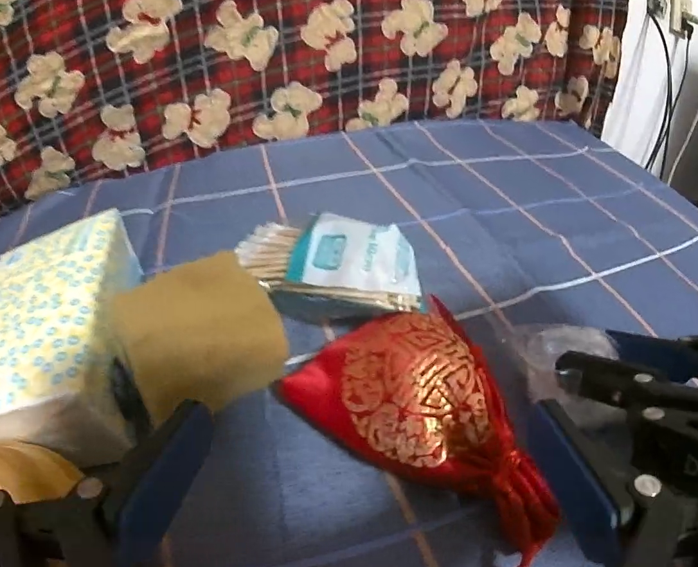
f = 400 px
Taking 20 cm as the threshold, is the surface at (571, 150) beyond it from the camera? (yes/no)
Yes
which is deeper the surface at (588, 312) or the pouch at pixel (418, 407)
surface at (588, 312)
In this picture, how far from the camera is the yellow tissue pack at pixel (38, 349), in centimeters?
11.3
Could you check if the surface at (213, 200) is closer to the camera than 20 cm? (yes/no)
No
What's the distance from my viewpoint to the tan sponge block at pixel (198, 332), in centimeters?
13.8
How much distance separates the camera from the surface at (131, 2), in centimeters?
24.5
